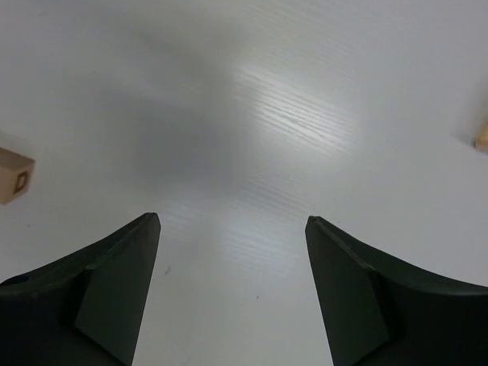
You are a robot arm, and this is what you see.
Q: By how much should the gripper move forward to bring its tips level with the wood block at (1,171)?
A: About 7 cm
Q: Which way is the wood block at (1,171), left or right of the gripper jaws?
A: Left
